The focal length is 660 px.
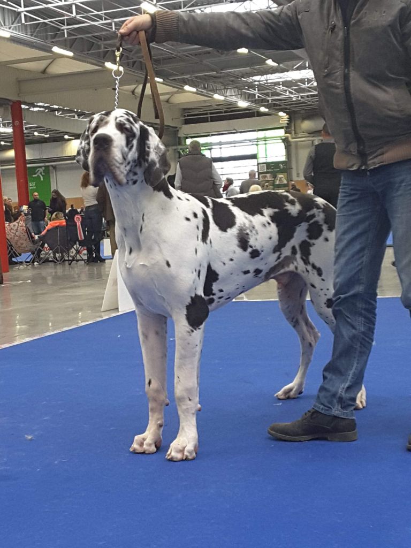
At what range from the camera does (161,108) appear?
118 inches

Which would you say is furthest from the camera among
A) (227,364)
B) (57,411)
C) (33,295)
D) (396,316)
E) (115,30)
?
(115,30)

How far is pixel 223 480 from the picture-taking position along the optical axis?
2521 mm

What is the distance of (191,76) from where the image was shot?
23000 mm

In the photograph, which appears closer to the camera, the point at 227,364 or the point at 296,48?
the point at 296,48

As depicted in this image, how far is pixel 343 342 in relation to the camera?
2926mm

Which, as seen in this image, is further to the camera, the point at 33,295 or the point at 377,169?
the point at 33,295

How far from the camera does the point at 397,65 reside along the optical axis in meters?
2.54

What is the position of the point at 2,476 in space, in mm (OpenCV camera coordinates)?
(-826, 824, 2684)

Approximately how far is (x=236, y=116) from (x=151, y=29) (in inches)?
1262

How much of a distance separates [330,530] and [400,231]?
1222mm

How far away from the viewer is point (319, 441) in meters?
2.94

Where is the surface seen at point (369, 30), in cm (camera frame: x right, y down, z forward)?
(63, -94, 254)

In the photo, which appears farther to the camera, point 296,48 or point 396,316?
point 396,316

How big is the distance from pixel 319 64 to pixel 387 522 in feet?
5.86

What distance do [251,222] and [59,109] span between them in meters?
26.8

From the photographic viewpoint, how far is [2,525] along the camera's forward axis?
2.22m

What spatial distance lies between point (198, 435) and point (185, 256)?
0.89 meters

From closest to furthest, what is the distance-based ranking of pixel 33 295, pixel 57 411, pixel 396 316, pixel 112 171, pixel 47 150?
pixel 112 171, pixel 57 411, pixel 396 316, pixel 33 295, pixel 47 150

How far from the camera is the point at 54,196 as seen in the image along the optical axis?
19.8m

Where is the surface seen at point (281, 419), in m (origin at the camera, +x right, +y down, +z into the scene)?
(0.38, 0.72, 3.29)

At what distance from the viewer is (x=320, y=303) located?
349 cm

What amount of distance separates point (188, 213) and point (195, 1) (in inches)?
526
